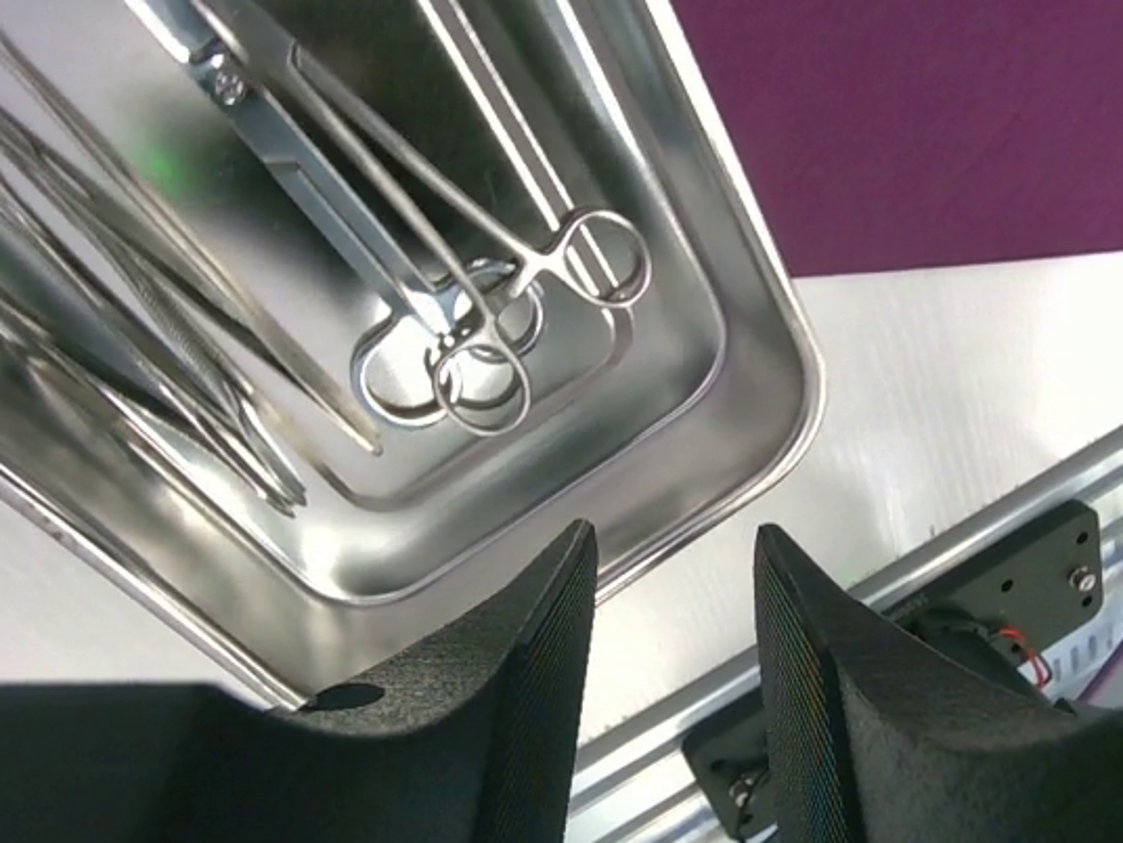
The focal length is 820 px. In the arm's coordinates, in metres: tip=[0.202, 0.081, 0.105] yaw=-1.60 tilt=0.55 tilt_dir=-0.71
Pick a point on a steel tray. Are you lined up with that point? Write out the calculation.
Steel tray: at (772, 328)
Spot straight below the gripper: (554, 374)
Offset right in the image ≈ 0.052 m
Offset up in the image ≈ 0.018 m
Image right, in the arm's axes = (cos(yaw), sin(yaw)) = (cos(-1.60), sin(-1.60)) = (-0.029, -1.000)
Image up, in the arm's axes = (-sin(yaw), cos(yaw)) = (1.000, -0.029)
Move = offset right * image right + offset up * image up = 0.052 * (-0.029, -1.000) + 0.018 * (1.000, -0.029) = (0.016, -0.053) m
Goal = tip + move = (0.202, 0.081) + (0.016, -0.053) = (0.218, 0.028) m
Distance to move = sqrt(0.016^2 + (-0.053)^2) = 0.055 m
Lined up (within 0.02 m)? 0.055 >= 0.02, so no
